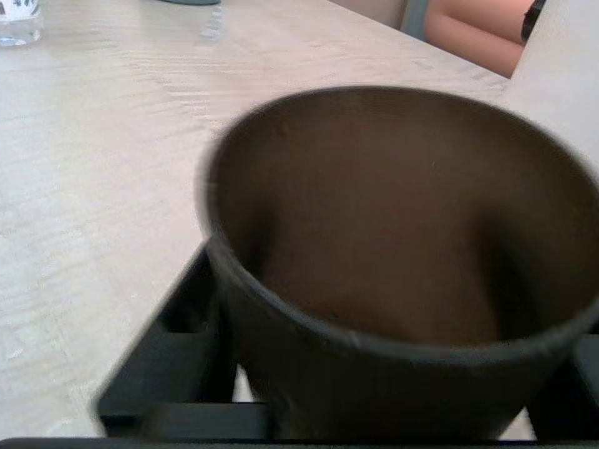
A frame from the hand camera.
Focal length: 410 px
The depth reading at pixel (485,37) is 120.4 cm.
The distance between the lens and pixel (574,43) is 20.6 cm.
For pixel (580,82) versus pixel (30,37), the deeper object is pixel (30,37).
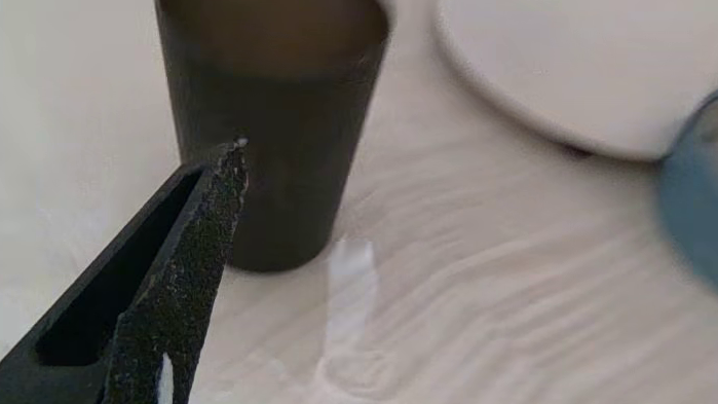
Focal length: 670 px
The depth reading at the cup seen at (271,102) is 21.6 cm.
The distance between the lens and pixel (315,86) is 21.6 cm.
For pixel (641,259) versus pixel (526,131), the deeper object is pixel (526,131).
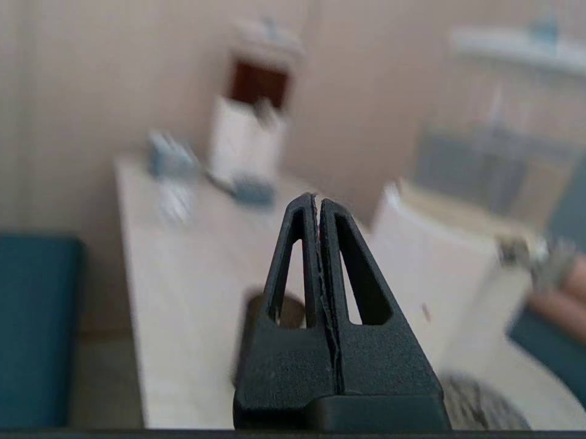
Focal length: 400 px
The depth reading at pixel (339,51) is 145.6 cm.
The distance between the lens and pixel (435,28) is 159.3 cm.
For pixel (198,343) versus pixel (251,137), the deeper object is pixel (251,137).
